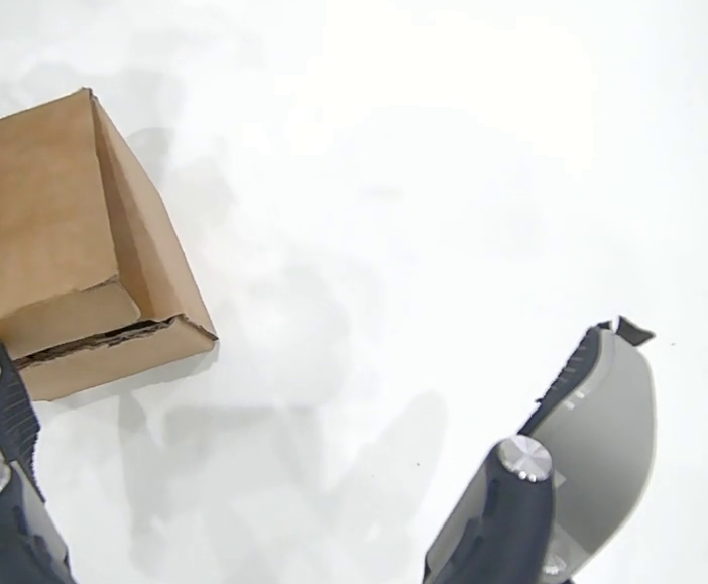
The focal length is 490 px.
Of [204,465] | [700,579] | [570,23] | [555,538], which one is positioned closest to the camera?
[555,538]

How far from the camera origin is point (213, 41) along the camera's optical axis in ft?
0.79

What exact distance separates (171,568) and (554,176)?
253mm

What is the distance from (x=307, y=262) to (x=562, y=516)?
164mm

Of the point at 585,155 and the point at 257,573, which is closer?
the point at 257,573

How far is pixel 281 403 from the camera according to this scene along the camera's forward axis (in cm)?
21.4

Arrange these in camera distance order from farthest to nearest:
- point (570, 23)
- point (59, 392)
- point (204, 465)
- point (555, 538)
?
point (570, 23)
point (204, 465)
point (59, 392)
point (555, 538)

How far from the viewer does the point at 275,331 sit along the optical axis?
0.719ft

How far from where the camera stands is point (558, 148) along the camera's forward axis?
0.833ft

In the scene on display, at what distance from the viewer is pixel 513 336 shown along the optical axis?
9.23 inches

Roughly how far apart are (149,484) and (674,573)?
0.782 ft

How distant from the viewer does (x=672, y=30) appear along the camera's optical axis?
275mm

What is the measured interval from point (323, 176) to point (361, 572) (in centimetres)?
18.0

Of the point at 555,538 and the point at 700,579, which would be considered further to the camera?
the point at 700,579

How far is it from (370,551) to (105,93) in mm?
250

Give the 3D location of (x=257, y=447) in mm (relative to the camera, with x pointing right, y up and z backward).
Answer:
(-44, -69, -209)

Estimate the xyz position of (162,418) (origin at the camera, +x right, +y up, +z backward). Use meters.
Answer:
(-0.086, -0.057, -0.205)

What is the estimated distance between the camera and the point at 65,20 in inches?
9.09

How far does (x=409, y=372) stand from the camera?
225mm

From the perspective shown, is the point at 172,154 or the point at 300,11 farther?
the point at 300,11

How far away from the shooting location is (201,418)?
208 mm

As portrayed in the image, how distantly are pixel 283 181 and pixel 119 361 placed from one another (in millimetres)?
114

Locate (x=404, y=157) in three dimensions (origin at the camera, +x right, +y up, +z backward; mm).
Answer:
(22, 64, -242)
